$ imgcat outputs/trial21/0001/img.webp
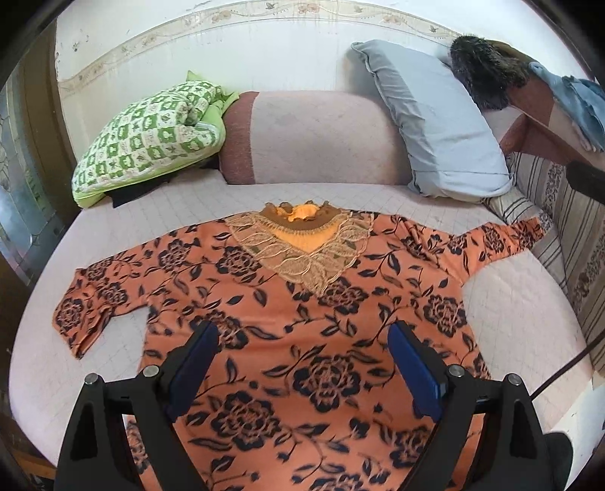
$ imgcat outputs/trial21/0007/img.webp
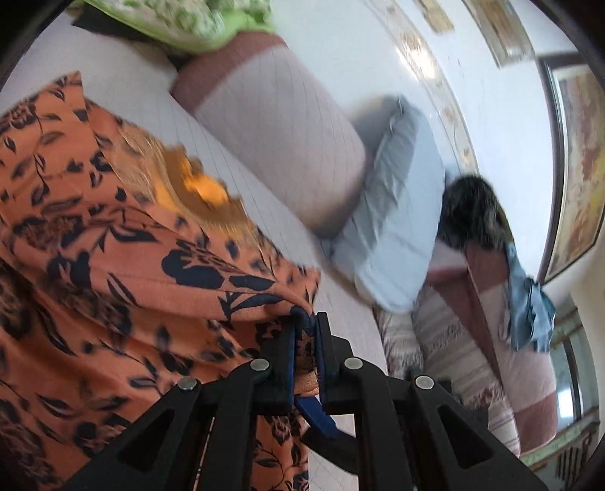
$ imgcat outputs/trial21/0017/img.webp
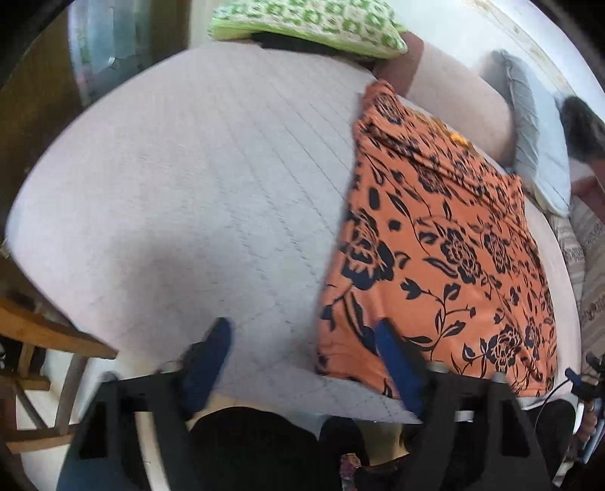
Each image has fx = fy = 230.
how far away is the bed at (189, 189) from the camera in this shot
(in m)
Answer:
About 0.180 m
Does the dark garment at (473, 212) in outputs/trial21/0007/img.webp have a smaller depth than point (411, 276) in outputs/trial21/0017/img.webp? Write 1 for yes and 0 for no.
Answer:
0
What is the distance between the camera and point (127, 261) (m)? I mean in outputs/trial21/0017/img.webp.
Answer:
About 0.144 m
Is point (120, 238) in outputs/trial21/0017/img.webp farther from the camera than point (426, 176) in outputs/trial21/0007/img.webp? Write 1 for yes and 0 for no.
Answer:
0
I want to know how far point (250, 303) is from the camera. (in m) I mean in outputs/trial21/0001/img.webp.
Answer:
About 0.307 m
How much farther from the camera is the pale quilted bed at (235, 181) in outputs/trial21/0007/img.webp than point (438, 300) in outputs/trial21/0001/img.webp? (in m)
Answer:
0.061 m
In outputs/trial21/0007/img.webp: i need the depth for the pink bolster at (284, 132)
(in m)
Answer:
About 0.414 m
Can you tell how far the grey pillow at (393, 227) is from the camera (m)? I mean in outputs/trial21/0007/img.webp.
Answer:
About 0.463 m
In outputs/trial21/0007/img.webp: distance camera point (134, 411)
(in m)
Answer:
About 0.111 m
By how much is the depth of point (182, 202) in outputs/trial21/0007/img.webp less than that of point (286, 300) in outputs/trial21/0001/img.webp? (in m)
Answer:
0.075 m
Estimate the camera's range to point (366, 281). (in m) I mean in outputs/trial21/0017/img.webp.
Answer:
About 0.166 m
